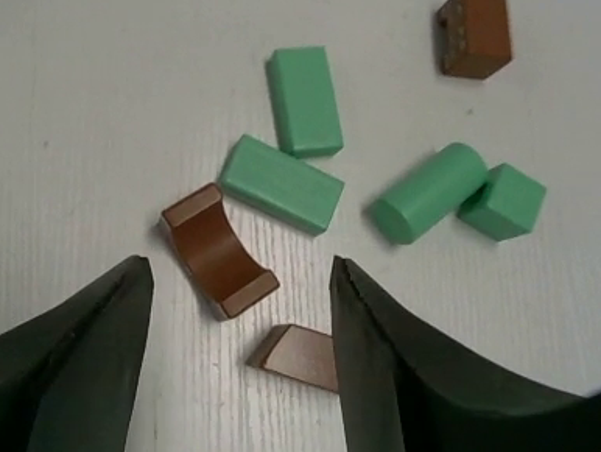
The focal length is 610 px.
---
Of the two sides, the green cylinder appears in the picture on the right.
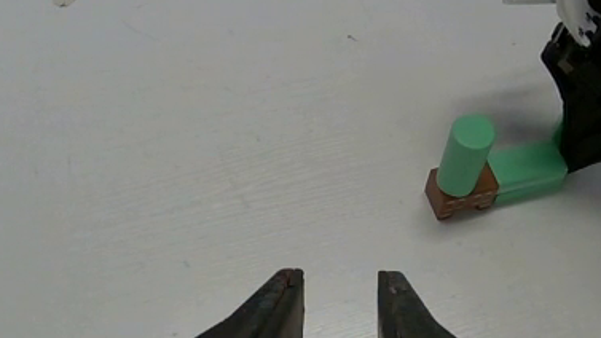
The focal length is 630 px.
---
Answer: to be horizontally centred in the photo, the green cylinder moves left.
